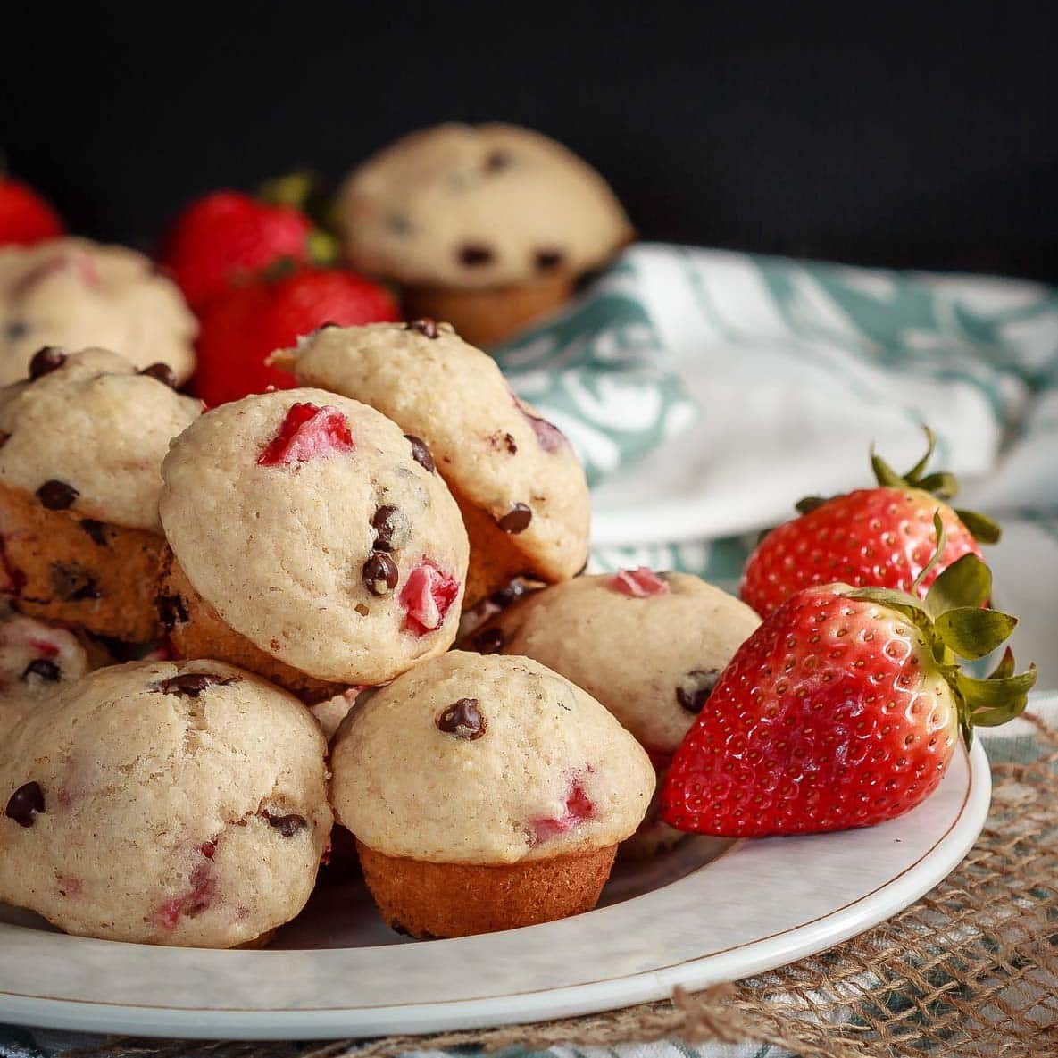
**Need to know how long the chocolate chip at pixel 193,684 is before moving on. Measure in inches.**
0.4 in

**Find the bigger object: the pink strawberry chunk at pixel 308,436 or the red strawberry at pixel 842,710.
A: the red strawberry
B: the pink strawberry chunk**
A

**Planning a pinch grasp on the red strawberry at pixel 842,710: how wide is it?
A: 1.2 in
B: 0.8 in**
A

